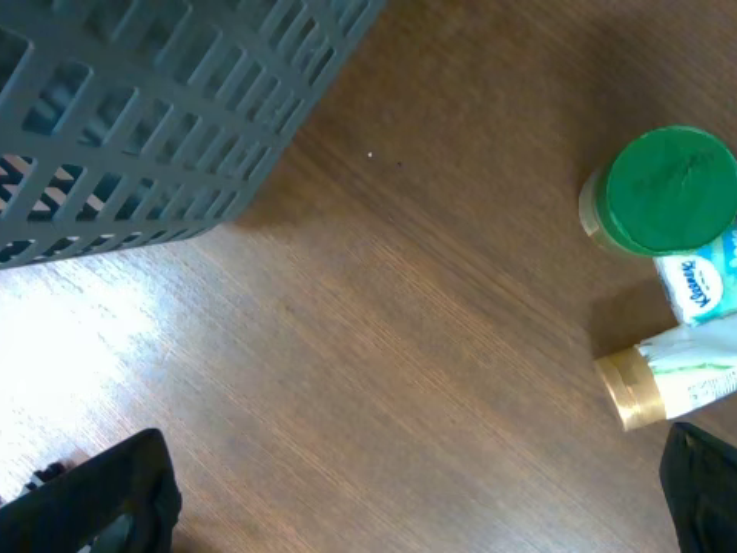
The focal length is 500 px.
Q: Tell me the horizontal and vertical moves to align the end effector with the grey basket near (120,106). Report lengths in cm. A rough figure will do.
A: Left: 11cm / up: 5cm
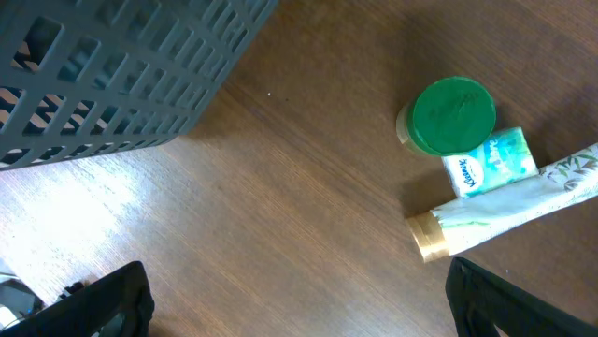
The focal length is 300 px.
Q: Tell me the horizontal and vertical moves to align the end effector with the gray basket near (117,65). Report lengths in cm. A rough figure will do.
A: Left: 11cm / up: 5cm
